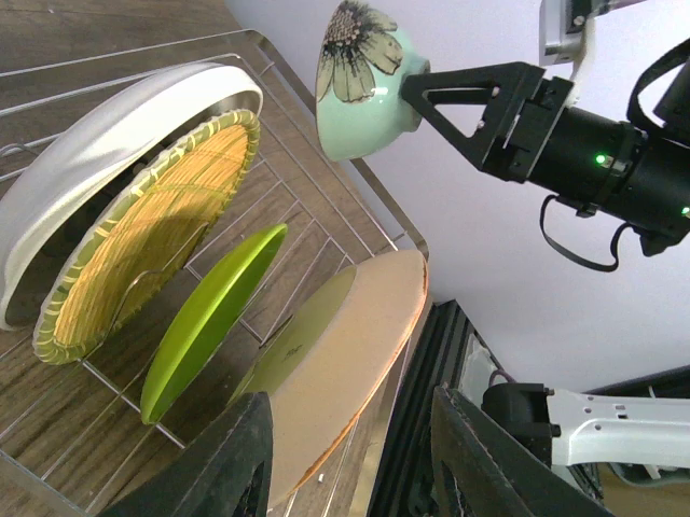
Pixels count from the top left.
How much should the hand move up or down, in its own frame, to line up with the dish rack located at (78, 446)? 5.5 inches down.
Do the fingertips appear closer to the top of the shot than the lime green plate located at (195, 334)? No.
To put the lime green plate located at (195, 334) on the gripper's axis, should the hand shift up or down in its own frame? Down.
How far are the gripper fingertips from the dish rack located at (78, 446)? Approximately 9.6 inches.
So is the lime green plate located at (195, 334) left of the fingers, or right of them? Left.
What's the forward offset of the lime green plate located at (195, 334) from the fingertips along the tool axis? Approximately 3.9 inches.
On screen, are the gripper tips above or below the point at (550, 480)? Above.
